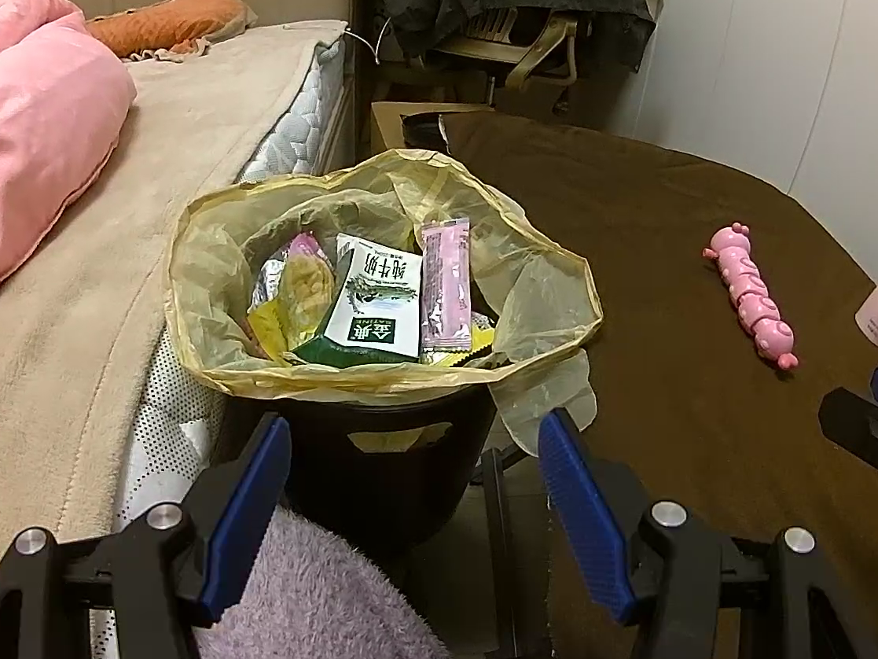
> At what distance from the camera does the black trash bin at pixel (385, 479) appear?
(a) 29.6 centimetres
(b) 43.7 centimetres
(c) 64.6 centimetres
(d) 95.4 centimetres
a
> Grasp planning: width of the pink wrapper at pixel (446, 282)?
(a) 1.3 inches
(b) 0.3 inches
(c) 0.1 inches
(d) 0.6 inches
a
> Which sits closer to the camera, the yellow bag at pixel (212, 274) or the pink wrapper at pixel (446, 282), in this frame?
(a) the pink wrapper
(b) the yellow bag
b
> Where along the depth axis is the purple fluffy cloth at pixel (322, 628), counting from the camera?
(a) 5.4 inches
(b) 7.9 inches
b
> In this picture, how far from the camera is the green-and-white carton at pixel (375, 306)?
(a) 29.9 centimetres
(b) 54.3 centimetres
a
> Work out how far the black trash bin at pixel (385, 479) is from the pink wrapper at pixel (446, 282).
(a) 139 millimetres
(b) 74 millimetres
a
